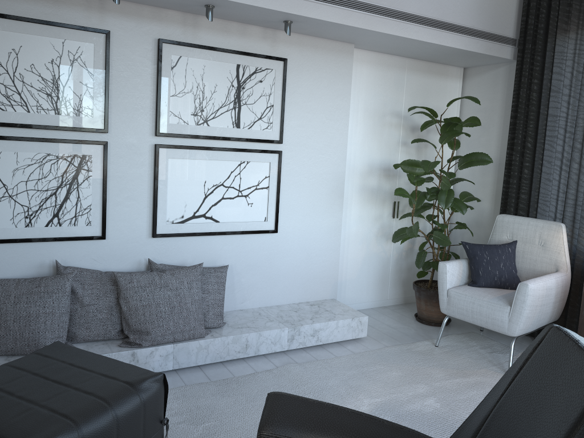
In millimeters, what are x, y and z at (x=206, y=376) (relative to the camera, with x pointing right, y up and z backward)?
(-437, -906, -2572)

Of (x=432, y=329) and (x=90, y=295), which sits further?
(x=432, y=329)

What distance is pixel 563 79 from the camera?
10.5 feet

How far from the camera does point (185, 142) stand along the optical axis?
9.42 ft

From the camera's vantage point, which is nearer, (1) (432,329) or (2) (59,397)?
(2) (59,397)

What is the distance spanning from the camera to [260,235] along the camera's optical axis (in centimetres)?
318

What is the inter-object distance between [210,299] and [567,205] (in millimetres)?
2232

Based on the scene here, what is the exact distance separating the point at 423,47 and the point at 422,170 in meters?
0.81

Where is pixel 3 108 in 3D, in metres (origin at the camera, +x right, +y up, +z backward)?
(-1.37, 0.43, -2.40)

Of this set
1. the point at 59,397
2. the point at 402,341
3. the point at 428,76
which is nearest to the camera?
the point at 59,397

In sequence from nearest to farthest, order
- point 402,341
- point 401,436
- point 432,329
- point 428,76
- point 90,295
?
point 401,436
point 90,295
point 402,341
point 432,329
point 428,76

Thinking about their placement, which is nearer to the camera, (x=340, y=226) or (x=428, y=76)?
(x=340, y=226)

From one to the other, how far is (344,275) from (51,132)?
2.15 m

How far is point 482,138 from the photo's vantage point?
3.87 metres

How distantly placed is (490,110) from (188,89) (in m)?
2.30

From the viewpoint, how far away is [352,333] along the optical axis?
3143 millimetres

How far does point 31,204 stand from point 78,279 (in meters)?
0.44

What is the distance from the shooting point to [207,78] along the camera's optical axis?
287 cm

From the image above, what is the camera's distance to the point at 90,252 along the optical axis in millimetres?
2689

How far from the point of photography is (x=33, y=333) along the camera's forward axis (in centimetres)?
233

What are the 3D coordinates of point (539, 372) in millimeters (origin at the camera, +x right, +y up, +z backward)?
(541, -381, -1106)

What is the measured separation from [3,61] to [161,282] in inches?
51.2

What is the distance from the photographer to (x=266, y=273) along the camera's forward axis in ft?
10.6
